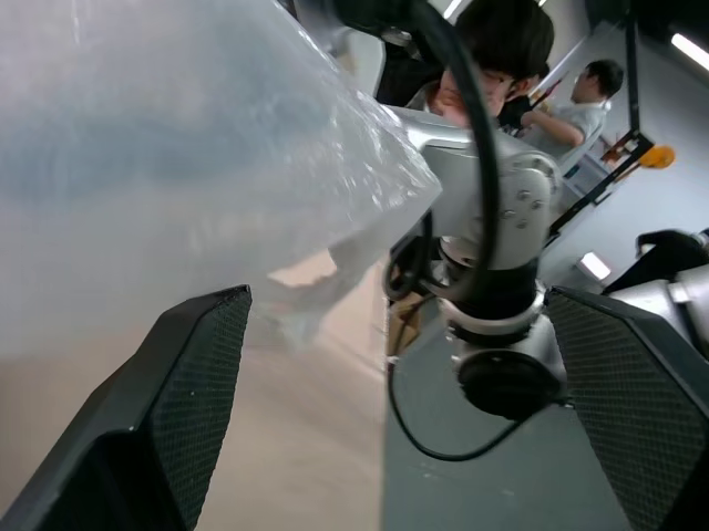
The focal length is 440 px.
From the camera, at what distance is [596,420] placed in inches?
3.23

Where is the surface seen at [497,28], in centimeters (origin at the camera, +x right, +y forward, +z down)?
(28.2, 85.0, -47.0)

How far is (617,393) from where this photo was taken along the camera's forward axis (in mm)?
75

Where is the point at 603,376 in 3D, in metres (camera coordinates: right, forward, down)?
(0.046, 0.080, 0.020)

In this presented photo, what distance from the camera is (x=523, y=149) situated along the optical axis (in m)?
0.22

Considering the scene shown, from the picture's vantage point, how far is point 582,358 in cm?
8.9

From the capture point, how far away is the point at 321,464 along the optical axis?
0.26m

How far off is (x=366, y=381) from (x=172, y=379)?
0.27 m

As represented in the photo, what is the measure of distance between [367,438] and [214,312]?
23.8 cm

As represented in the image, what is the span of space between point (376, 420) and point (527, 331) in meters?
0.12

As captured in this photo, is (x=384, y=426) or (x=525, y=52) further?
(x=525, y=52)

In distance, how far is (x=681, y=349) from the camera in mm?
68

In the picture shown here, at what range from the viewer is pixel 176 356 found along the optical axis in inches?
2.54

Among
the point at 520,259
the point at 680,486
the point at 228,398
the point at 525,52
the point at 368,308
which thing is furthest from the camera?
the point at 525,52

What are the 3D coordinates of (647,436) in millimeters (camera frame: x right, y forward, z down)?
(45, 67, 26)

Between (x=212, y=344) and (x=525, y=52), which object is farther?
(x=525, y=52)

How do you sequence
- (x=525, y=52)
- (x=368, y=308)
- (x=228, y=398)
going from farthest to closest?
(x=525, y=52), (x=368, y=308), (x=228, y=398)

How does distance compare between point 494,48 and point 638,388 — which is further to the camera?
point 494,48

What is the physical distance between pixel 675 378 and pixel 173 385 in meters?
0.07

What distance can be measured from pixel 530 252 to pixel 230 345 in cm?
20.0

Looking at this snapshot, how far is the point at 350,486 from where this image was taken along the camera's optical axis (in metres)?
0.26

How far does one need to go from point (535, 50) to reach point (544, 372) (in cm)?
79.5

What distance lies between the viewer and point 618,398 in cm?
7.5
